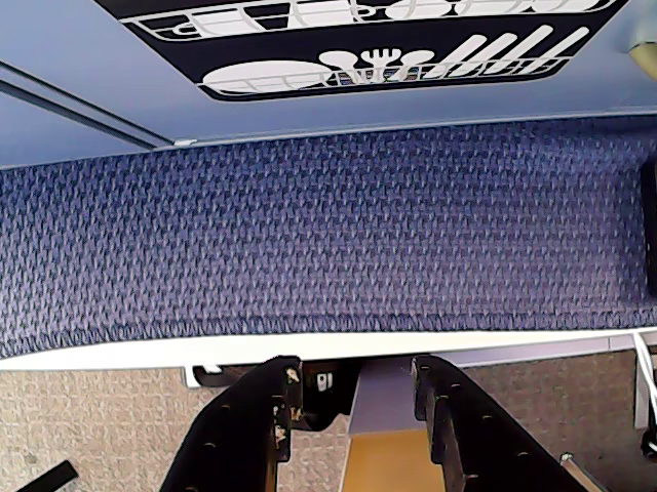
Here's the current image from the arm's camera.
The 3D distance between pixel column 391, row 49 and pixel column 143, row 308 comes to 0.180 meters.
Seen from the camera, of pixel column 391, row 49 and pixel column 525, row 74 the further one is pixel column 525, row 74.
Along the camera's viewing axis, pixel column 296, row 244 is 0.302 meters out.
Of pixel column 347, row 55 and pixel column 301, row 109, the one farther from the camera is pixel column 301, row 109.
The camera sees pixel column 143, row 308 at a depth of 0.307 meters.
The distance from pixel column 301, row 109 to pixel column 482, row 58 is 0.075 meters.
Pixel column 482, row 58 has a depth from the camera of 0.205 meters.
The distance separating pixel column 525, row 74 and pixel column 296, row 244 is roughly 0.128 meters.
